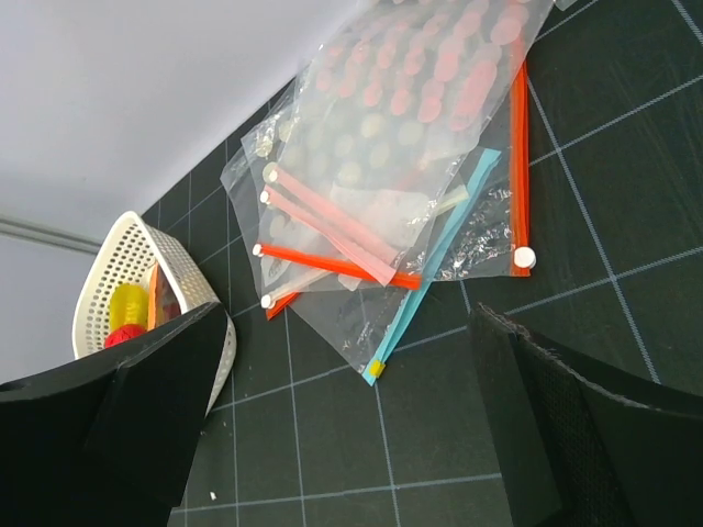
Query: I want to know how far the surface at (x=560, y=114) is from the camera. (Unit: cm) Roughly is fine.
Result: 33 centimeters
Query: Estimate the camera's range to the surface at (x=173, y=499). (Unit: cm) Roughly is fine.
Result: 11 centimeters
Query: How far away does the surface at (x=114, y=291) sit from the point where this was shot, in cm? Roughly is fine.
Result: 68 centimeters
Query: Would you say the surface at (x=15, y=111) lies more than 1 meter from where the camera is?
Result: no
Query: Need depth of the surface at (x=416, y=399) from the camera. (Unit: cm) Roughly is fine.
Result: 36 centimeters
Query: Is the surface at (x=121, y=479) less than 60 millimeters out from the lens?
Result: no
